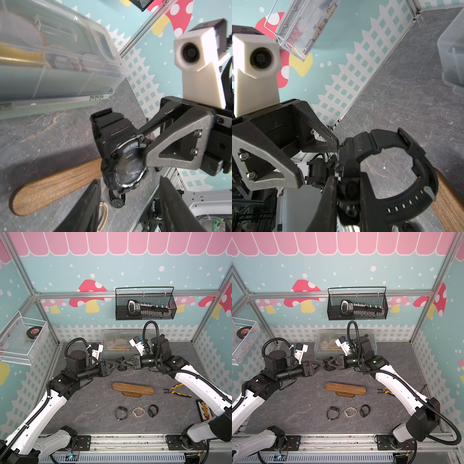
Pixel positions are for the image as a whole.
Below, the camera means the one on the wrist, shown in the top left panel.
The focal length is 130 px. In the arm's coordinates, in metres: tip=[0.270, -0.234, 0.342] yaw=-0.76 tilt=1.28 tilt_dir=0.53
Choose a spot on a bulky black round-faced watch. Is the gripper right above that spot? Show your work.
Bulky black round-faced watch: pixel (129, 166)
Where the gripper would land: (109, 191)
Gap right in the picture ≈ 0.008 m
Gap up in the picture ≈ 0.017 m
Picture right, in the arm's axes = (cos(yaw), sin(yaw)) = (cos(-0.76), sin(-0.76)) = (0.725, -0.689)
Picture up, in the arm's axes = (-sin(yaw), cos(yaw)) = (0.689, 0.725)
Move = gap right × picture right + gap up × picture up = 0.008 × (0.725, -0.689) + 0.017 × (0.689, 0.725) = (0.018, 0.007) m
Goal = tip + move = (0.270, -0.234) + (0.018, 0.007) = (0.288, -0.227) m
Distance to move = √(0.018² + 0.007²) = 0.019 m
Lined up (within 0.02 m)? 0.019 < 0.02, so yes
